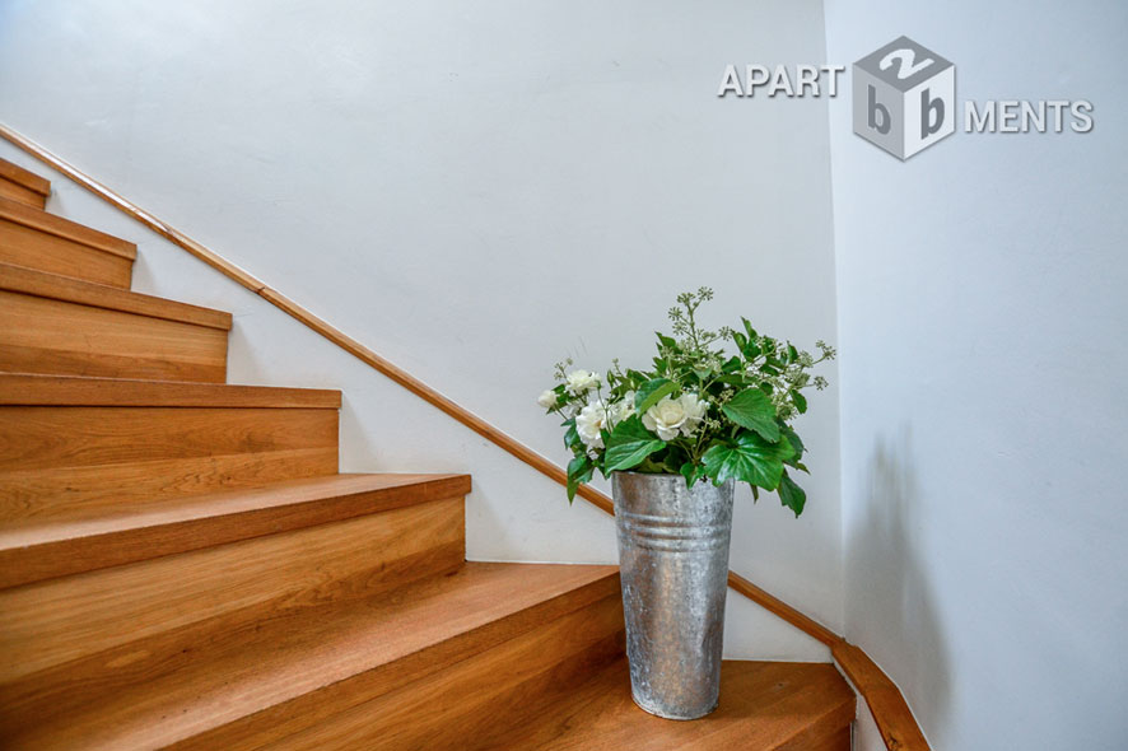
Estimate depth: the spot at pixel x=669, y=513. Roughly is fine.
around 108 cm

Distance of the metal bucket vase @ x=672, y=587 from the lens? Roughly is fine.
around 109 cm

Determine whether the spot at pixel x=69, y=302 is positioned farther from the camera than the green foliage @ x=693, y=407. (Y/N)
Y

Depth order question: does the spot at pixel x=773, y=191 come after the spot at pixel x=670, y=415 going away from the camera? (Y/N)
Y

